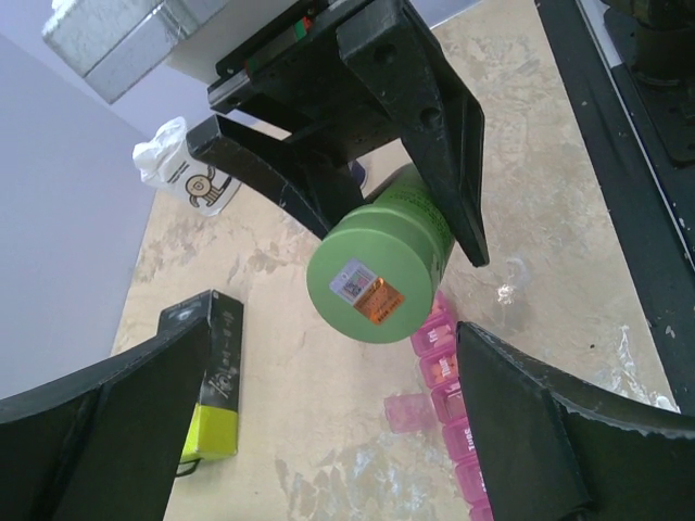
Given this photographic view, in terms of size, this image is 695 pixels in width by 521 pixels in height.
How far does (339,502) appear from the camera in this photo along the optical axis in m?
0.366

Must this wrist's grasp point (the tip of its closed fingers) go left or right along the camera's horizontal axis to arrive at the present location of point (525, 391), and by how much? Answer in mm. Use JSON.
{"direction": "right", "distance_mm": 46}

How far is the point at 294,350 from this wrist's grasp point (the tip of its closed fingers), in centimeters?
32.9

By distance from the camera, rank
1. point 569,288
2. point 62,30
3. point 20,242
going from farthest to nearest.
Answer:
point 20,242 > point 569,288 > point 62,30

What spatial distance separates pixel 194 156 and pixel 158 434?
10.6cm

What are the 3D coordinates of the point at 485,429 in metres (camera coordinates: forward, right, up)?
(0.118, 0.037, -0.046)

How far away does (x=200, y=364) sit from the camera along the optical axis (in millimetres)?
141

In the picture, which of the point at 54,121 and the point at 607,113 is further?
the point at 54,121

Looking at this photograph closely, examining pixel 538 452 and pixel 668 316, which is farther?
pixel 668 316

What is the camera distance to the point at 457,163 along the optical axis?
0.584 ft

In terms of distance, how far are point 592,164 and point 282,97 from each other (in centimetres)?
31.6

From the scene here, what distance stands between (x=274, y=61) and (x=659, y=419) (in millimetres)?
147

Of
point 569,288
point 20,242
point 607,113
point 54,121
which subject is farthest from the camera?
point 54,121

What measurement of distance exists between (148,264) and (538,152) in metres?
0.626

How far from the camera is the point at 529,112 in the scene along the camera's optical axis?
1.411 feet

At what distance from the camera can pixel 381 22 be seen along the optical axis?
0.414 ft

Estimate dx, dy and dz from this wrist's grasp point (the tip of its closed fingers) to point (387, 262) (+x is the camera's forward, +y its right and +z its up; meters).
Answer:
(0.001, 0.020, 0.025)

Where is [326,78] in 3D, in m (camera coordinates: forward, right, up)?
(0.161, -0.011, 0.071)

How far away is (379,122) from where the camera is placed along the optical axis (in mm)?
203

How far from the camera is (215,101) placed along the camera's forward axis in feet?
0.555

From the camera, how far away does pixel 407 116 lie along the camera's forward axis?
0.157 meters

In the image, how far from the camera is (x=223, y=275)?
1.941 ft

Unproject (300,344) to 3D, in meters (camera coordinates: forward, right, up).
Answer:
(0.464, -0.059, -0.088)

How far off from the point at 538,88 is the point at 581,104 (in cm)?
5.3

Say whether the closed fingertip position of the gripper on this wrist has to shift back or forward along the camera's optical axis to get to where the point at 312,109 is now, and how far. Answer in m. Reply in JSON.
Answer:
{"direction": "forward", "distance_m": 0.030}

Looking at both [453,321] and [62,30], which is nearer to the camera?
[62,30]

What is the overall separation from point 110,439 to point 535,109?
45.7 centimetres
